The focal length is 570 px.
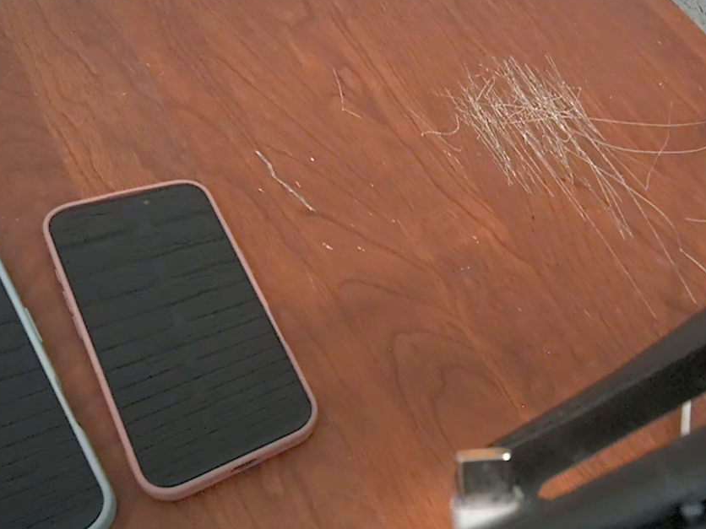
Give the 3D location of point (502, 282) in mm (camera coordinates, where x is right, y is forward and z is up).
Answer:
(89, 329, -10)

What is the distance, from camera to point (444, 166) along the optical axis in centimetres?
38.4

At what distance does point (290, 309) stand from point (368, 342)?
0.043 meters

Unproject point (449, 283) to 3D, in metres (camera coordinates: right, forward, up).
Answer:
(0.056, 0.326, -0.011)

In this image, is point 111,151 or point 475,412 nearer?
point 475,412

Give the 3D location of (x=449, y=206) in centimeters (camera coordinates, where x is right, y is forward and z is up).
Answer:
(6.2, 36.3, 3.4)

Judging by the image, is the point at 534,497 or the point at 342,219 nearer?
the point at 534,497

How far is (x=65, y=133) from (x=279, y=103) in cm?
11.5

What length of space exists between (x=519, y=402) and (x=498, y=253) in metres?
0.096

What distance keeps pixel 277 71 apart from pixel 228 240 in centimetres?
14.5

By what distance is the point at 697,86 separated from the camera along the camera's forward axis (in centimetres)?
49.4

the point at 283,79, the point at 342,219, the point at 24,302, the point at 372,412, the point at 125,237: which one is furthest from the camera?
the point at 283,79

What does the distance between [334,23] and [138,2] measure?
0.125m

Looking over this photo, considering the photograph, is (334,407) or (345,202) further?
(345,202)

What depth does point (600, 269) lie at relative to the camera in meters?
0.343

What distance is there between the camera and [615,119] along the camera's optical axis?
17.52 inches

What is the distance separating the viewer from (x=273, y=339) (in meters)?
0.290

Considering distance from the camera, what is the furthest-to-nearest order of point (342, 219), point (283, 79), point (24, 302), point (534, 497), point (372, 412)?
point (283, 79)
point (342, 219)
point (24, 302)
point (372, 412)
point (534, 497)

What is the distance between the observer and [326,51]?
439mm

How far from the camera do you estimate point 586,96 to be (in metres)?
0.456

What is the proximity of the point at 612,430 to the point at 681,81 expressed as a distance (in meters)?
0.518

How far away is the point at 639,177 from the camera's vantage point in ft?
1.327

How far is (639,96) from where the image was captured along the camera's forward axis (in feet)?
1.543
